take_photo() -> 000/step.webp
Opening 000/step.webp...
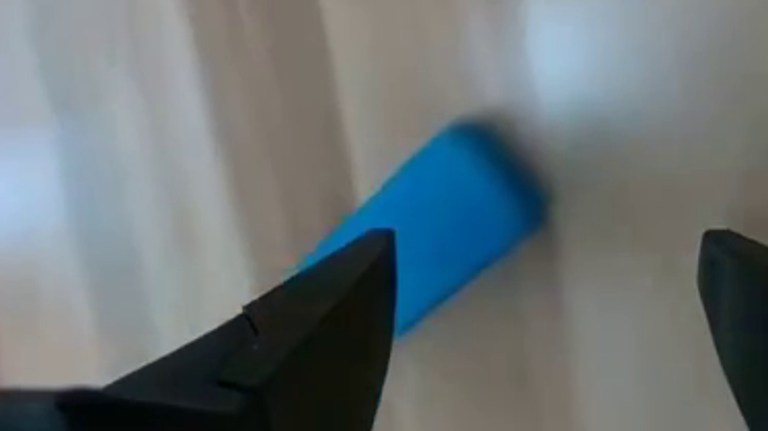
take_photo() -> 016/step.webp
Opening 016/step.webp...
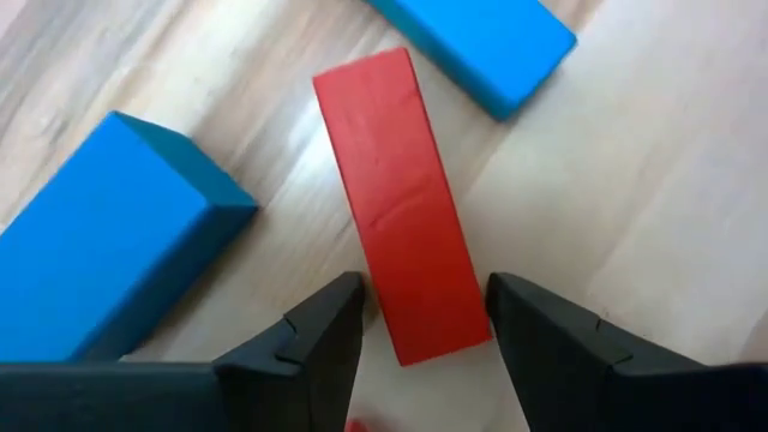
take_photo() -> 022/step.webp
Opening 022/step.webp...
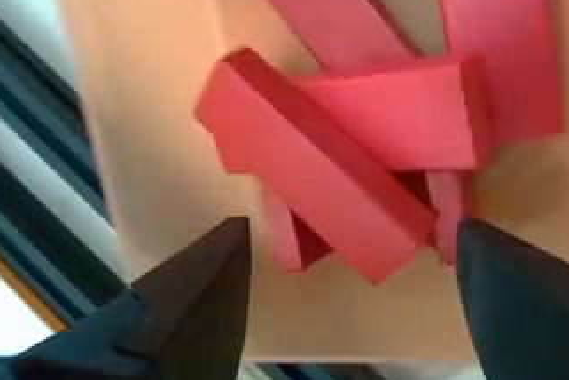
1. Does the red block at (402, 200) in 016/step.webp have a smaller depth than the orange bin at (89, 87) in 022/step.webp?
Yes.
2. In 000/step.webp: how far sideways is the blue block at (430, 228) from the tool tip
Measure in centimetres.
2.1 cm left.
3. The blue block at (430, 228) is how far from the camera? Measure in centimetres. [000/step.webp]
12.6 cm.
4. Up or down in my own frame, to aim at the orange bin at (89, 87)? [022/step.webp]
Up.
